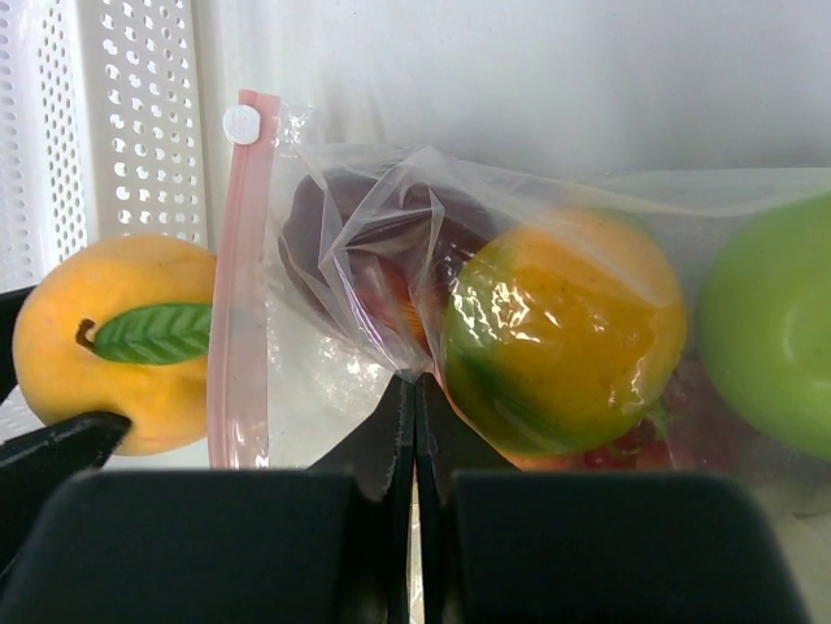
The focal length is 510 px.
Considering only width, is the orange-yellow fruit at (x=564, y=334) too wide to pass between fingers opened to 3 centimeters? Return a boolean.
true

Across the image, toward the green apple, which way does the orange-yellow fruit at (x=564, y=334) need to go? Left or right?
right

